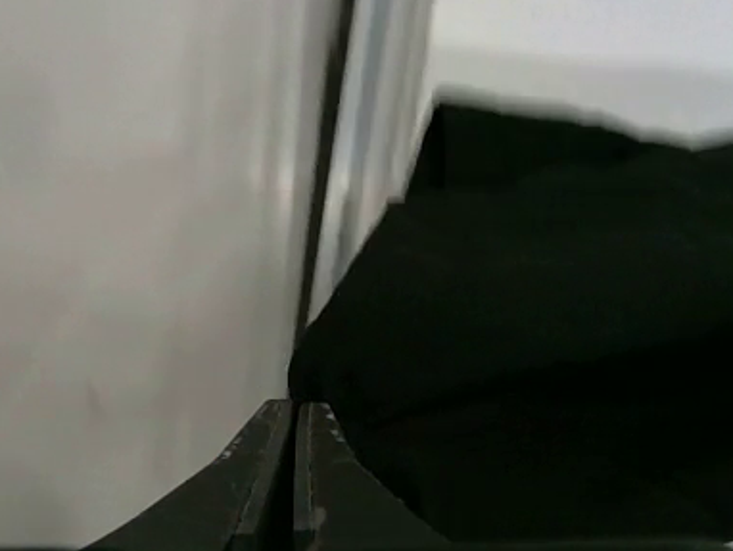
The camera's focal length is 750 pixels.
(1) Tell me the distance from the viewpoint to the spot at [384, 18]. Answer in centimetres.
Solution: Somewhere near 39.8 cm.
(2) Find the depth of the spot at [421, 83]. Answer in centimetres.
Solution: I'd say 38.1 cm.
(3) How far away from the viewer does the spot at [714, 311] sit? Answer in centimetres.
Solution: Close to 25.7 cm.
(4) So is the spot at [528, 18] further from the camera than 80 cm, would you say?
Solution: No.
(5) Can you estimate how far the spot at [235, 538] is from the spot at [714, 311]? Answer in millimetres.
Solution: I'd say 222 mm.
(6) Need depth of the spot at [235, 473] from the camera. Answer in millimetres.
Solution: Around 100 mm.
